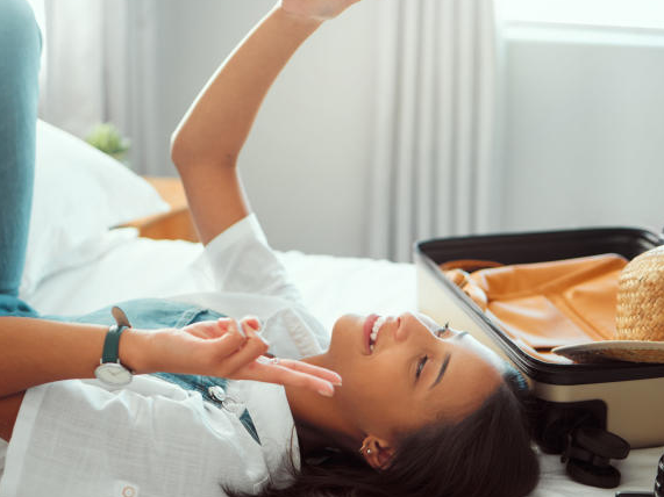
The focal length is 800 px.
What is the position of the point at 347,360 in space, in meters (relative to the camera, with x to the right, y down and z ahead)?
(0.02, 0.14, 1.00)

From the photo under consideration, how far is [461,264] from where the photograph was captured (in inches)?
58.1

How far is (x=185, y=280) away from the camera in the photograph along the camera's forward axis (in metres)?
1.60

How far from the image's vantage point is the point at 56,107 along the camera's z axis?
8.34 feet

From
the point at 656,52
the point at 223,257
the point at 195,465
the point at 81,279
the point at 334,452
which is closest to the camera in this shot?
the point at 195,465

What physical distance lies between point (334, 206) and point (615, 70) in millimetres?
1050

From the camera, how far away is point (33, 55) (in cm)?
125

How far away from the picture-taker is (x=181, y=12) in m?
2.93

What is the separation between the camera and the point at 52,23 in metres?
2.46

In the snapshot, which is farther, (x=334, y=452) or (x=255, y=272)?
(x=255, y=272)

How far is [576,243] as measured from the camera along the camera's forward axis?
5.15 feet

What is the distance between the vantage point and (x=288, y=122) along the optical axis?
9.56ft

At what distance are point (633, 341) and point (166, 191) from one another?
1.67m

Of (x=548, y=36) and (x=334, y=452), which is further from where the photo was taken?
(x=548, y=36)

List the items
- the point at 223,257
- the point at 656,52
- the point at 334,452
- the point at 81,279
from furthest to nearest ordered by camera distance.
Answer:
the point at 656,52 > the point at 81,279 > the point at 223,257 > the point at 334,452

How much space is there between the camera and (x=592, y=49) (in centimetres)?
259

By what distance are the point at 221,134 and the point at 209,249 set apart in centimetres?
18

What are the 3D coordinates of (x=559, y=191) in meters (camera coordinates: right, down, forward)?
(0.77, -0.20, 2.74)

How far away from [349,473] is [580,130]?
1996 millimetres

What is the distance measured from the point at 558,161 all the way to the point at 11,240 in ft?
6.55

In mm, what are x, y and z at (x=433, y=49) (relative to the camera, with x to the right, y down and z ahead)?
(336, -665, 2676)

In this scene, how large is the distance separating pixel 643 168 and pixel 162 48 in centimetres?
175

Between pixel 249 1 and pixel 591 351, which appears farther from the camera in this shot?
pixel 249 1
